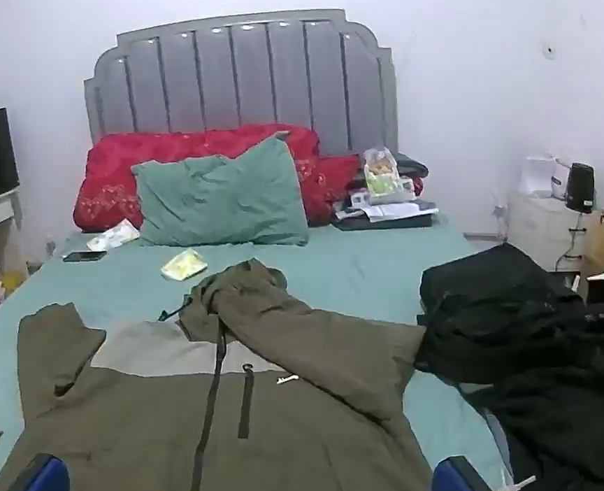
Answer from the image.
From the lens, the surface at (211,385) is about 26.5in away.
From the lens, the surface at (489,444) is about 20.7in away.
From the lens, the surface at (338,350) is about 28.7in away.
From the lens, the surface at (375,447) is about 20.7in away.
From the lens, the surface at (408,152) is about 84.0in away.
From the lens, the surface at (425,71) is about 78.4in away.
